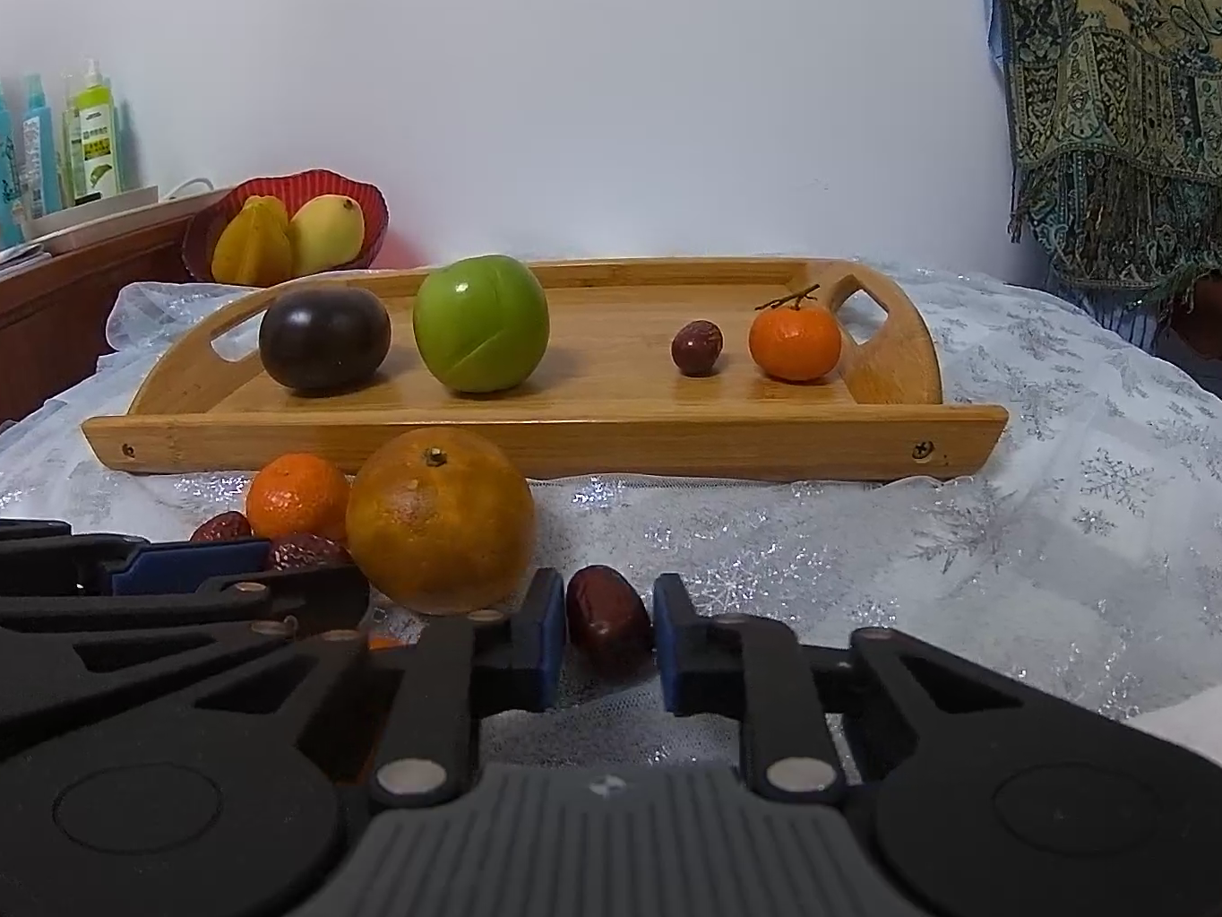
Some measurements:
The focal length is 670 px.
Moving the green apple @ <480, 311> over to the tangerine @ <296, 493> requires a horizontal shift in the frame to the left.
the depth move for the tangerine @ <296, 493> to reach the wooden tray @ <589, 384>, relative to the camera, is farther
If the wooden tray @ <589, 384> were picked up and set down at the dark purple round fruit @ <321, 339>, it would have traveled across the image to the left.
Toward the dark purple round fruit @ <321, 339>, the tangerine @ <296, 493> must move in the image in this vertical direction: up.
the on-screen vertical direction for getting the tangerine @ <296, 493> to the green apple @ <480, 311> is up
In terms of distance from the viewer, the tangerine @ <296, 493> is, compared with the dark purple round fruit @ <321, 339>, closer.
